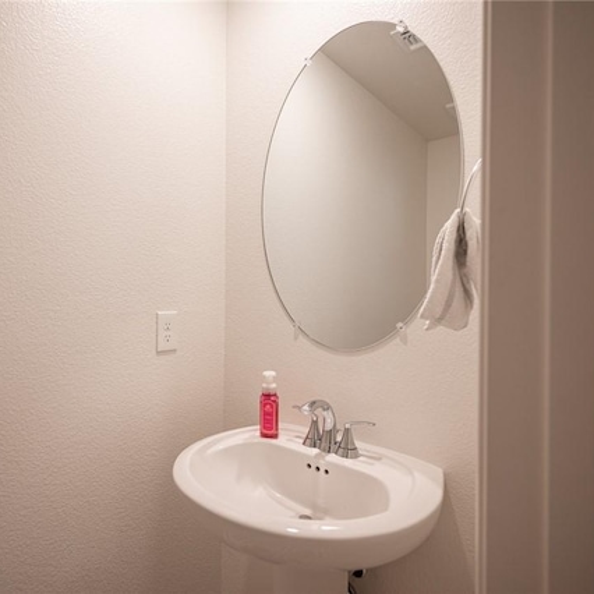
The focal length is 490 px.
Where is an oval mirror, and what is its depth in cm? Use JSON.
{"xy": [360, 183], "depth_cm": 124.1}
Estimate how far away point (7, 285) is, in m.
1.106
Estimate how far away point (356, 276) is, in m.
1.246
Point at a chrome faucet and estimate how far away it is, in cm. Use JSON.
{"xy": [329, 430], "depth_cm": 116.7}
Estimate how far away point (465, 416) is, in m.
1.026
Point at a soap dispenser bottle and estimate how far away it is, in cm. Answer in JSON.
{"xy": [269, 407], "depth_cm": 125.7}
